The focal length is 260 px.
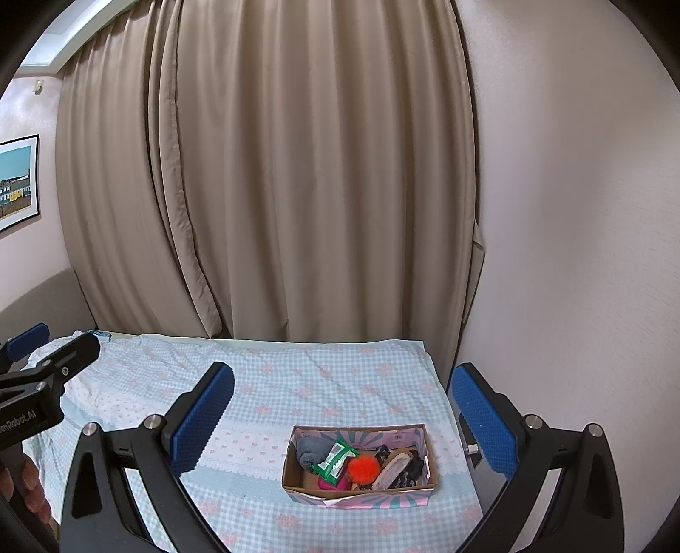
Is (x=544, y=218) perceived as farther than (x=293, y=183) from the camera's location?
No

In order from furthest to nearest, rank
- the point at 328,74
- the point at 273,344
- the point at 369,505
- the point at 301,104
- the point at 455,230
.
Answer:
the point at 273,344 > the point at 455,230 > the point at 301,104 > the point at 328,74 > the point at 369,505

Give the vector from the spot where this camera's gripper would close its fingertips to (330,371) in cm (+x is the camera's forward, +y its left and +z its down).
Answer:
(64.3, 3.3, 21.7)

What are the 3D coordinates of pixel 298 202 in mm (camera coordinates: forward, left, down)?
(821, 136, -282)

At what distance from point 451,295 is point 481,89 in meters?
0.718

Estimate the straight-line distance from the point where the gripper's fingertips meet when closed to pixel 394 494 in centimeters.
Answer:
42.8

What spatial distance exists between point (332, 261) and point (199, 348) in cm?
61.2

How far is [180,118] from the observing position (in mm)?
671

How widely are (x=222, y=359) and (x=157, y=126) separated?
36.42 inches

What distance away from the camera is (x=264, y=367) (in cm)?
79.6

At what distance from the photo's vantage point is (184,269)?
2.865 feet

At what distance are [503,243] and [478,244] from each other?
0.422ft

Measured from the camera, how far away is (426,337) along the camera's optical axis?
1.004 meters

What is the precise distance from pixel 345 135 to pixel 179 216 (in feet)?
2.124

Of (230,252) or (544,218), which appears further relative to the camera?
(230,252)

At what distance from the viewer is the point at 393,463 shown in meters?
0.439

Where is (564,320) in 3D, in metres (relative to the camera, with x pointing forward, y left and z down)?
(0.370, -0.439, 0.063)

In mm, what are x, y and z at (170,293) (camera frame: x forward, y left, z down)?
(949, 725, 21)

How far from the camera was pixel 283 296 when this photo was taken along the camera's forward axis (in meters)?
1.000

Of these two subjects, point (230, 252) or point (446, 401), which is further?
point (230, 252)

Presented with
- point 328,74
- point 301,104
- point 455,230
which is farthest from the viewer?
point 455,230

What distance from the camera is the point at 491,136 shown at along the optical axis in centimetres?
55.3

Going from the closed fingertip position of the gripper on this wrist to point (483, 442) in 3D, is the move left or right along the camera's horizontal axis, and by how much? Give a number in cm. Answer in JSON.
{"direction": "right", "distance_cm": 5.2}

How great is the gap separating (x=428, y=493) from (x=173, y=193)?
1.140 m

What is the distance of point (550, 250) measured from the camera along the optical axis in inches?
16.06

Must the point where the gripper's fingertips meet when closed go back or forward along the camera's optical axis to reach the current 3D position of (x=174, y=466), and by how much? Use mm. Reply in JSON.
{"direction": "back", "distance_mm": 77}

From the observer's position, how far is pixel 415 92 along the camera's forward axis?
0.627m
